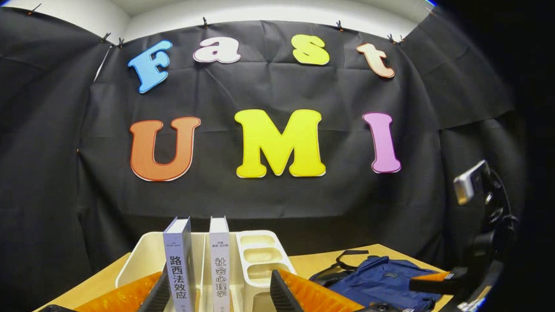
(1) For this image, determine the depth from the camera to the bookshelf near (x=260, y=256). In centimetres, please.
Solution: That's 39.8 cm.
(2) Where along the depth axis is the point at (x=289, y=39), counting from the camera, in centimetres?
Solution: The camera is 90.9 cm from the point at (x=289, y=39).
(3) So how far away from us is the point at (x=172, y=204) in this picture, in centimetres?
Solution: 66.3 cm, roughly.
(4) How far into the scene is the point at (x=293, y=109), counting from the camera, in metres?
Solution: Around 0.819 m.
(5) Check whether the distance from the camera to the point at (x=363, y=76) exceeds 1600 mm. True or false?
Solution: false
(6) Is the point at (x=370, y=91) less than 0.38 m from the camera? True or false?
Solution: false
